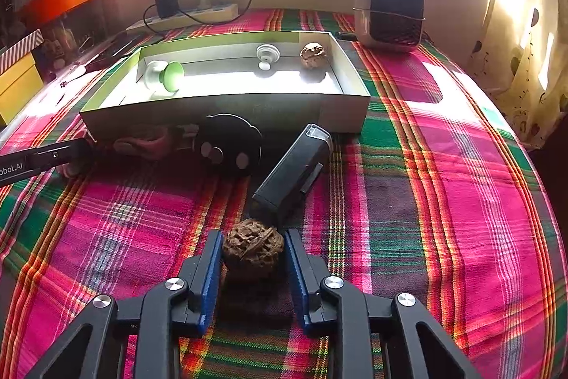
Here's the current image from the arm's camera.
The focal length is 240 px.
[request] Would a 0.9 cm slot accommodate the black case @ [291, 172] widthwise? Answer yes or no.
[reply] No.
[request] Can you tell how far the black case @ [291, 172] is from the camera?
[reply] Maybe 12.7 cm.
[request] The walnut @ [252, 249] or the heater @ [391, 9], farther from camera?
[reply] The heater lies farther out.
